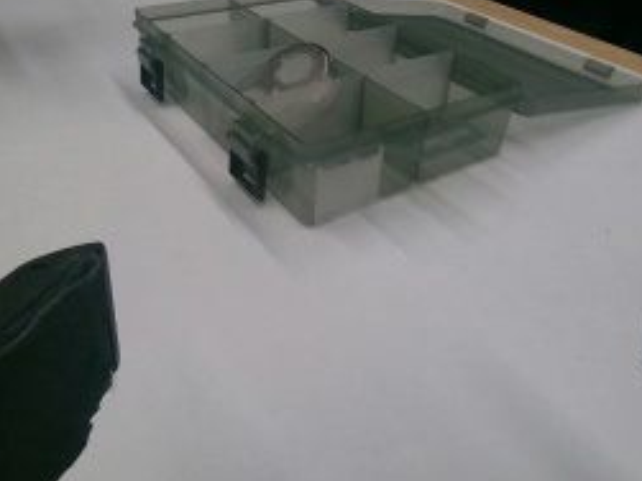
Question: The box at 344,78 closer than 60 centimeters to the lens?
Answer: Yes

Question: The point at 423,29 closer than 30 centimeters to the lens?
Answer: No

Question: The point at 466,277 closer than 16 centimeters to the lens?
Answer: No

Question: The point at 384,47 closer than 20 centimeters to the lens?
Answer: No

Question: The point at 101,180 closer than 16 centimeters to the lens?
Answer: No

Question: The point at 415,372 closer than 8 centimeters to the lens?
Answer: No

